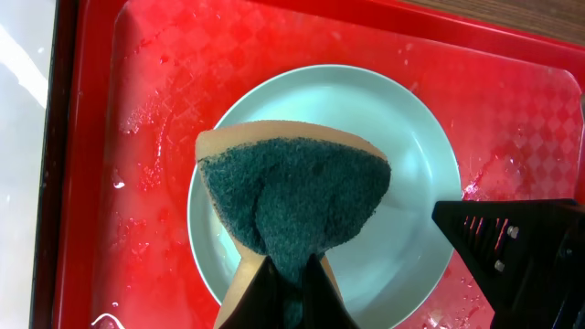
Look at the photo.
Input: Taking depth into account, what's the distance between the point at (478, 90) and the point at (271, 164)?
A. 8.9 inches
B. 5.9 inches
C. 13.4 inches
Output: A. 8.9 inches
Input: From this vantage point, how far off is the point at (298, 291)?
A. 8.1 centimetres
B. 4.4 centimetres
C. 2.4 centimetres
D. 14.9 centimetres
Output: A. 8.1 centimetres
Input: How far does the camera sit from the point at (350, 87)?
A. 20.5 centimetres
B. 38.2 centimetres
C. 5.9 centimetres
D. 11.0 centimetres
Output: A. 20.5 centimetres
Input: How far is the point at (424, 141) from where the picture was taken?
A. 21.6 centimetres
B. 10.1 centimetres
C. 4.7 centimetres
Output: A. 21.6 centimetres
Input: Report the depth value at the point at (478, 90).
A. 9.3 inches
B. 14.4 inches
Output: A. 9.3 inches
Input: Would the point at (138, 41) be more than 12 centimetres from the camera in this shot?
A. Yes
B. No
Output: A. Yes
